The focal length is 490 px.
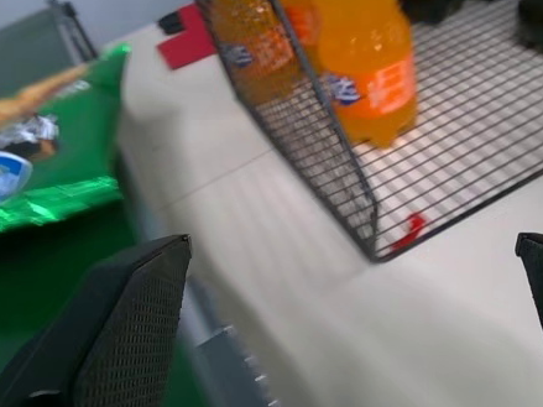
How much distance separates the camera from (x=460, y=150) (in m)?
0.314

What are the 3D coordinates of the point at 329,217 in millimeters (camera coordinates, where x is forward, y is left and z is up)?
(306, -37, -9)

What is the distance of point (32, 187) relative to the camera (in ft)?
0.826

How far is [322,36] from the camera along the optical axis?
0.302 m

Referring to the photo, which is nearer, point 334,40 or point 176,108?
point 334,40

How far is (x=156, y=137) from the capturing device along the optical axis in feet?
1.438

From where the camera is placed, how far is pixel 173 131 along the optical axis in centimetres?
43.9

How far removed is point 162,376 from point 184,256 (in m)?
0.026

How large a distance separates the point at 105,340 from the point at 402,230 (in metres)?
0.234

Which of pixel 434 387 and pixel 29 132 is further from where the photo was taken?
pixel 29 132

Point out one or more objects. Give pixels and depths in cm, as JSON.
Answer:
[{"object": "bag", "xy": [3, 155], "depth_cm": 27.8}]

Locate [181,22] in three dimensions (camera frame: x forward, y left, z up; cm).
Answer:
(60.1, 10.9, 22.1)

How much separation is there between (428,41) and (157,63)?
294 mm

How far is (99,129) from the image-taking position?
11.07 inches

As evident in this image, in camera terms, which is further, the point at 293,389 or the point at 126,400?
the point at 293,389

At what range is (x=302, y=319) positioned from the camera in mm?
257

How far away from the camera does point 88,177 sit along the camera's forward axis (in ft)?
0.814

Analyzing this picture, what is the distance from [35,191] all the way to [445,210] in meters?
0.222
